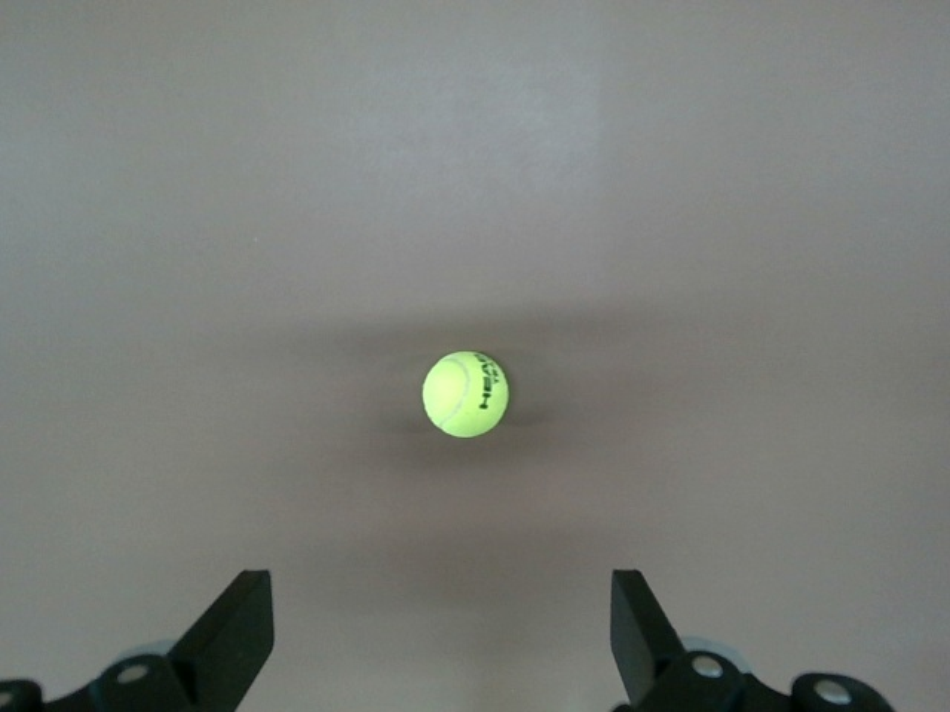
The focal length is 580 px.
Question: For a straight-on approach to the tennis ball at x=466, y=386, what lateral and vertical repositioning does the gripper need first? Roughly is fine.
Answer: Move the gripper 0 cm to the right and 2 cm up.

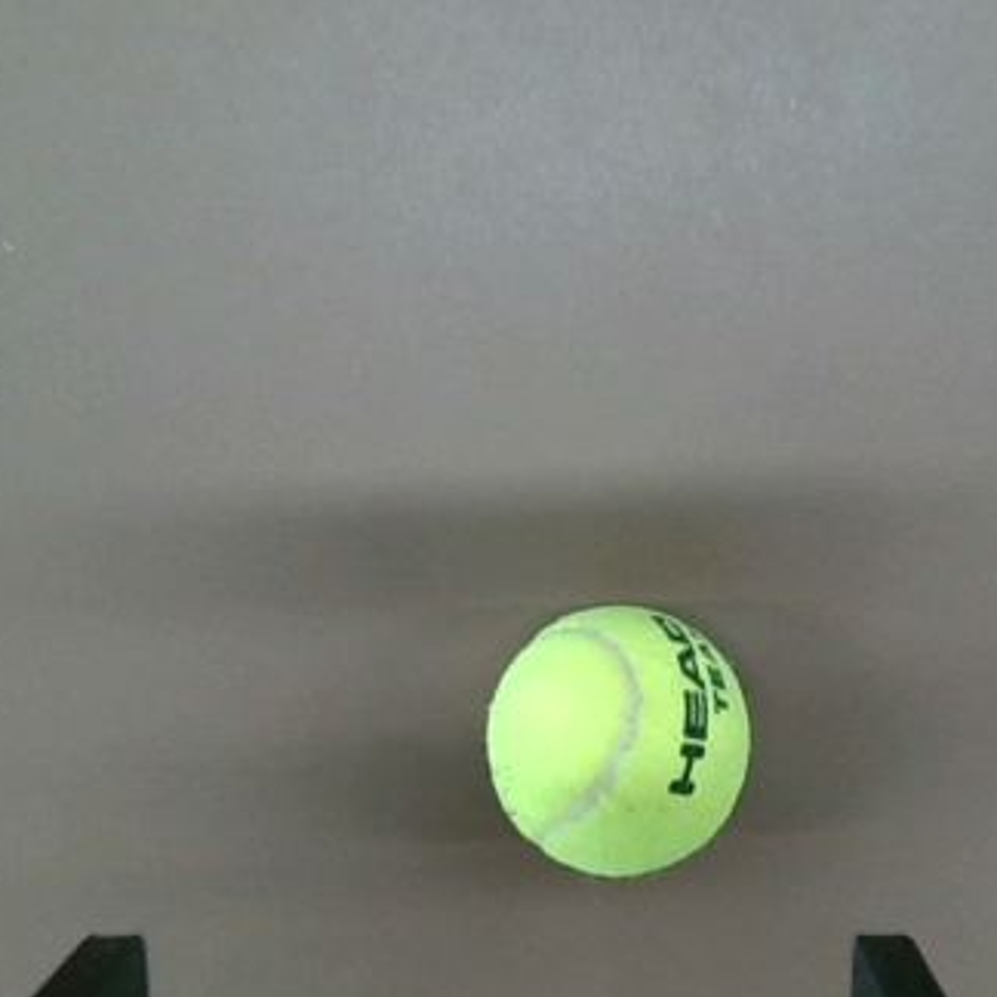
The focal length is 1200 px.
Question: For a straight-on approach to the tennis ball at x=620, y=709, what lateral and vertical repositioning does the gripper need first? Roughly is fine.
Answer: Move the gripper 2 cm to the right and 1 cm up.

